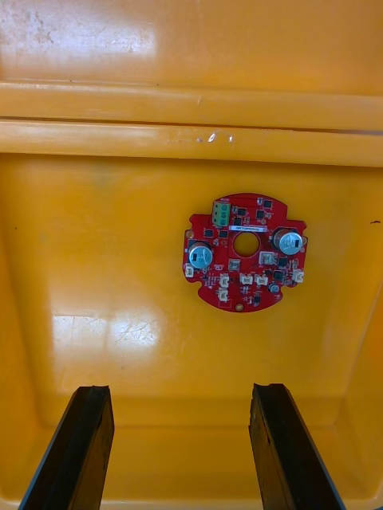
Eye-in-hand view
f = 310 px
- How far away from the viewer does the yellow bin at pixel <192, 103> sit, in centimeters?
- 14.3 cm
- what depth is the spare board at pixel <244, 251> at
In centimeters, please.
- 23.5 cm
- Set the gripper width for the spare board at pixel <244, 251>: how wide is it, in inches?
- 3.5 in
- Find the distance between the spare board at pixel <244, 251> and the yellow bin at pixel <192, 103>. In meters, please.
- 0.122 m
